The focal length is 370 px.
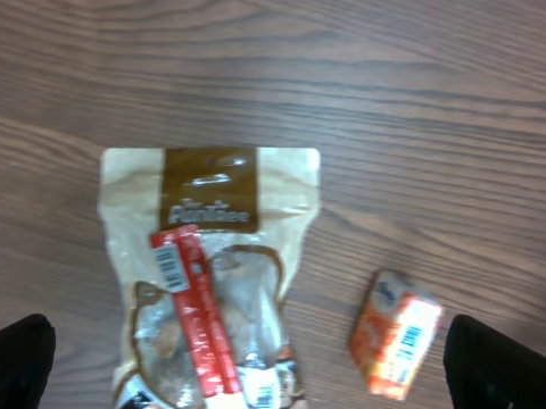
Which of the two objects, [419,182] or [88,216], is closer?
[88,216]

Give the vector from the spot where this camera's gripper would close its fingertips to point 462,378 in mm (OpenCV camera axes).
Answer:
(52, 7, -7)

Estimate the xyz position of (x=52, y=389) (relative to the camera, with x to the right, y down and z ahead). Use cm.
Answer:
(-17.9, 15.0, 28.4)

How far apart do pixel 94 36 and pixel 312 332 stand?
27.4 cm

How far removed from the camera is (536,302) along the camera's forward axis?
0.316 m

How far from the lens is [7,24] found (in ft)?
0.787

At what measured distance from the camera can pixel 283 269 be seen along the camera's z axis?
0.275 metres

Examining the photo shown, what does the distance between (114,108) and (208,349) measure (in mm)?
184

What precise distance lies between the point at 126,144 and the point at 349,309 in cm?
21.4

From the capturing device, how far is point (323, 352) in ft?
0.996

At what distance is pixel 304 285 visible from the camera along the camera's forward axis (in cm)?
29.3

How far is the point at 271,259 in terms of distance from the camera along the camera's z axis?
0.264 m

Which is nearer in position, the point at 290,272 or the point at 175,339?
the point at 175,339

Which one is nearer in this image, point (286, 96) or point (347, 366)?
point (286, 96)

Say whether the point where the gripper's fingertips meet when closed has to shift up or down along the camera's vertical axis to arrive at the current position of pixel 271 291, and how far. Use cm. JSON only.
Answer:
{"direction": "down", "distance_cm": 3.0}

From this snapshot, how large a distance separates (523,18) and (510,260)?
0.181m

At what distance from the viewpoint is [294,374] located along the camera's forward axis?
28.5cm

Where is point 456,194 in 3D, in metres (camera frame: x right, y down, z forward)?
(0.140, -0.007, 0.294)

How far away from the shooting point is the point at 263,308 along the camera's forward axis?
0.269m

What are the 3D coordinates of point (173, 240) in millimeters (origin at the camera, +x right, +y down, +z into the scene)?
(-67, 24, 243)

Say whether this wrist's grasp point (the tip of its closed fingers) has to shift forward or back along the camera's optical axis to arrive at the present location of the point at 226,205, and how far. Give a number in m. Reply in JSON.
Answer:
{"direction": "forward", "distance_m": 0.161}

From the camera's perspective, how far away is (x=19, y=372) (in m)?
0.074

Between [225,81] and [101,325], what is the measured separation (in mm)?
210

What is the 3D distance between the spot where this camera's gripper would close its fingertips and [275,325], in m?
0.188
